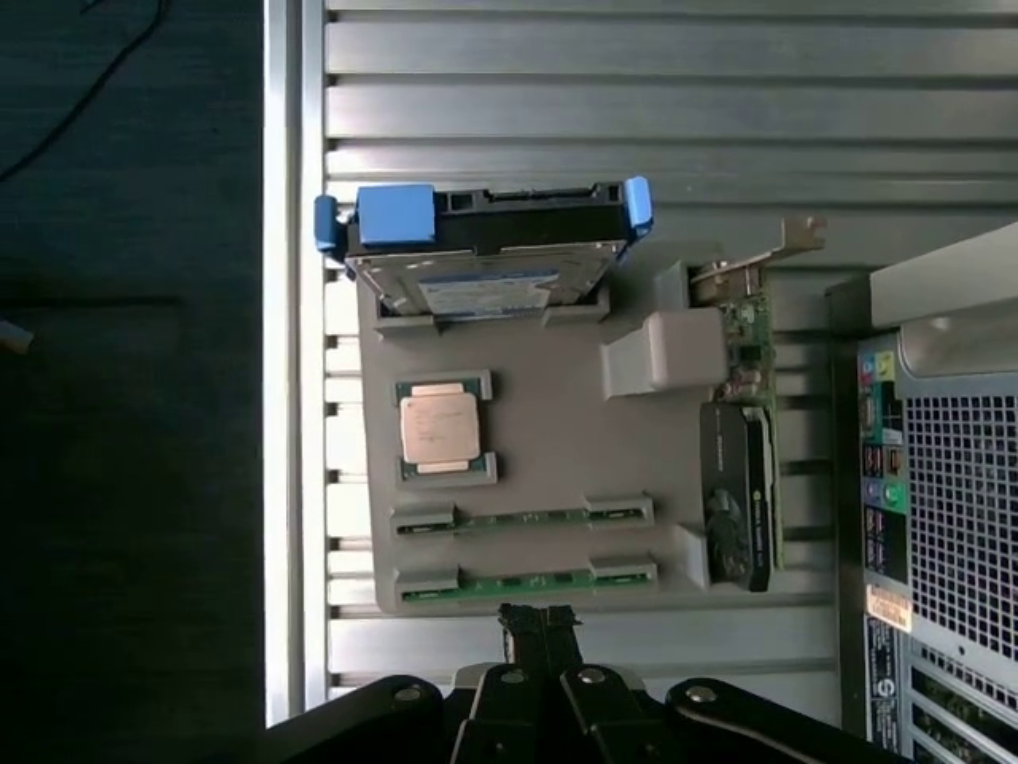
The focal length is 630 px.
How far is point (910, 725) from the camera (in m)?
0.349
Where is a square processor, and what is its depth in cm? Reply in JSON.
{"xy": [441, 430], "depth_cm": 35.0}
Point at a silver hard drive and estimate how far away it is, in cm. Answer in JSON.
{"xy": [479, 253], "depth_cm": 22.1}
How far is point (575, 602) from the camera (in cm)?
37.2
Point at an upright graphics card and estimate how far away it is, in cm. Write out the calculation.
Position in the image: (742, 478)
Endpoints: (735, 405), (743, 588)
Apparent span = √((743 - 735)² + (588 - 405)²) = 183 px
True span ≈ 9.0 cm
Distance = focal length × true span / apparent span = 630 × 9.0 / 183 = 31.0 cm
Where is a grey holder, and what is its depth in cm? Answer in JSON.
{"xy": [485, 468], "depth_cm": 35.4}
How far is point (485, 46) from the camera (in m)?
0.383
